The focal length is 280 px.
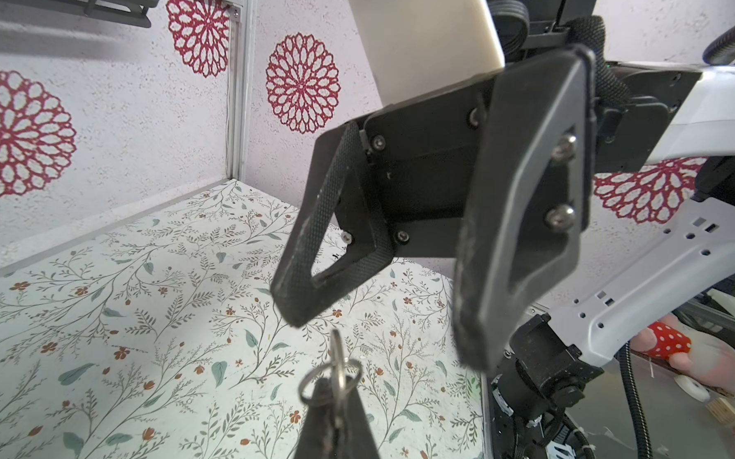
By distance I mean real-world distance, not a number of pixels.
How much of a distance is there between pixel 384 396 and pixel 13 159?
2.103ft

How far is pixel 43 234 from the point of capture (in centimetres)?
41.1

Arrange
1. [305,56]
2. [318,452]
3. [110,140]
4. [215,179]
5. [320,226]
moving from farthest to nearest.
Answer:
[215,179]
[305,56]
[110,140]
[320,226]
[318,452]

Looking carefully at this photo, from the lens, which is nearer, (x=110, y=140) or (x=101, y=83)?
(x=101, y=83)

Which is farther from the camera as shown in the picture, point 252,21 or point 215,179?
point 215,179

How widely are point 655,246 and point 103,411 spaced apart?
63.7cm

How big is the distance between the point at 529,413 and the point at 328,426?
1.534 feet

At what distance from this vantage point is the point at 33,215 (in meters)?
0.391

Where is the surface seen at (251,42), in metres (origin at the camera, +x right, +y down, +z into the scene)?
(-0.288, -0.431, 0.653)

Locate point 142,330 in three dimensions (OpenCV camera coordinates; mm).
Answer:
(-317, 133, 351)

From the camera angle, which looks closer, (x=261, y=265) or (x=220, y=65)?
(x=261, y=265)

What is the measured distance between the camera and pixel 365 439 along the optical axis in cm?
6.6

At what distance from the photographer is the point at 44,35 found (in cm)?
33.9

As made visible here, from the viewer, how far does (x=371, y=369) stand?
42.8 cm

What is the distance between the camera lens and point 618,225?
0.613 meters

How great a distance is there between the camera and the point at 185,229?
0.541 metres

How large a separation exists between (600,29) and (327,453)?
0.207m

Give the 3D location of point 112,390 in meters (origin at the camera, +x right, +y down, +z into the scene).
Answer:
(-0.300, 0.177, 0.287)

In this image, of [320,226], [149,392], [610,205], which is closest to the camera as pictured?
[320,226]

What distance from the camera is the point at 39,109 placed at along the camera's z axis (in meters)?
0.359

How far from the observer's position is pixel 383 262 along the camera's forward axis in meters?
0.137

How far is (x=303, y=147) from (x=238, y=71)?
23.8cm

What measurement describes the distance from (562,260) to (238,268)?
51.7 centimetres
